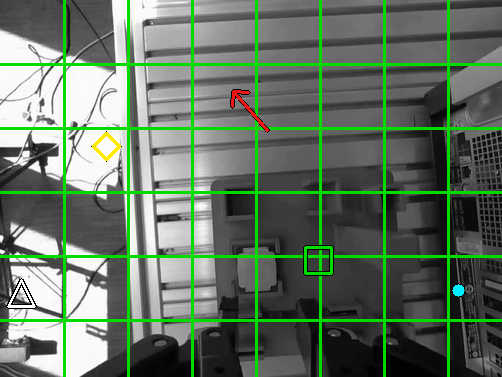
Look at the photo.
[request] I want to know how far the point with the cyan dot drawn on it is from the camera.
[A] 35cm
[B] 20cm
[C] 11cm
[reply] [A] 35cm
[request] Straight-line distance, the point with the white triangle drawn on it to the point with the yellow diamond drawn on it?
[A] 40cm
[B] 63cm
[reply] [B] 63cm
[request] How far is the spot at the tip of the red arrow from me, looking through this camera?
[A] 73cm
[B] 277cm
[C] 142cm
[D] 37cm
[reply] [D] 37cm
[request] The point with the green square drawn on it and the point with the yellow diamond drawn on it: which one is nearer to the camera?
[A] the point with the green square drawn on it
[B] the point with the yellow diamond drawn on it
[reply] [A] the point with the green square drawn on it
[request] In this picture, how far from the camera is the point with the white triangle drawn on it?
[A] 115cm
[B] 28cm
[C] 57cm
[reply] [A] 115cm
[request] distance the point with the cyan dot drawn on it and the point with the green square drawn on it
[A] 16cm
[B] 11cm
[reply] [A] 16cm
